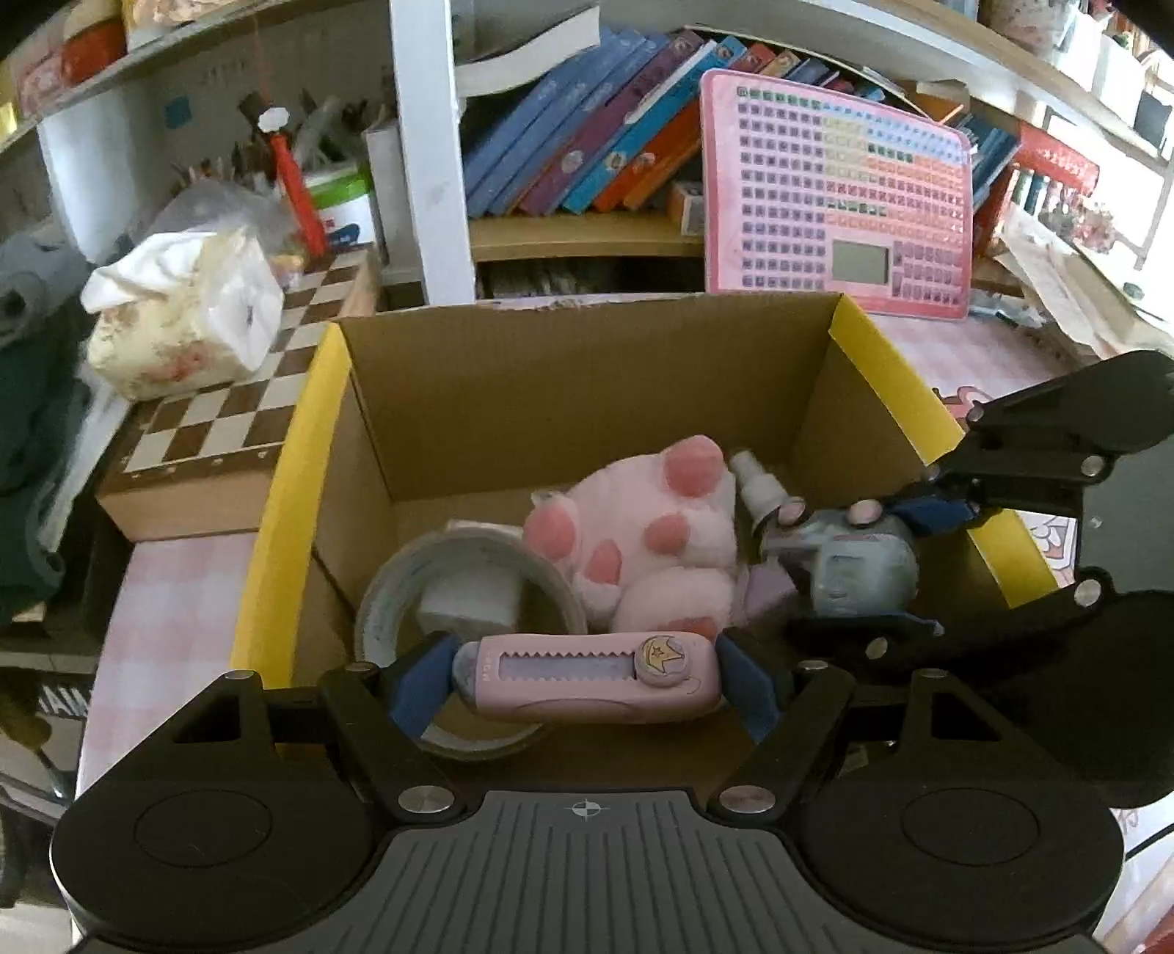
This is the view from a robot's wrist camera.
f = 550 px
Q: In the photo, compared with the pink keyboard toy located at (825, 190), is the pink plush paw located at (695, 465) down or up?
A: down
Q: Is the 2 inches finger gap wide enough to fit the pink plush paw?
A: yes
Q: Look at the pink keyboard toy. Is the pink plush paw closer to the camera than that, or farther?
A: closer
